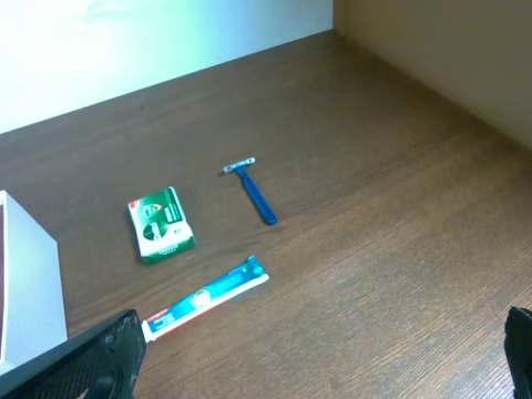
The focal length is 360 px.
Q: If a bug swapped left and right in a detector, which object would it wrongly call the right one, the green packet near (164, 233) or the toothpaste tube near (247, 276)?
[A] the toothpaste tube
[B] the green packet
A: B
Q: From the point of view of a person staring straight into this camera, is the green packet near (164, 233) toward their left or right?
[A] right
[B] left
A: A
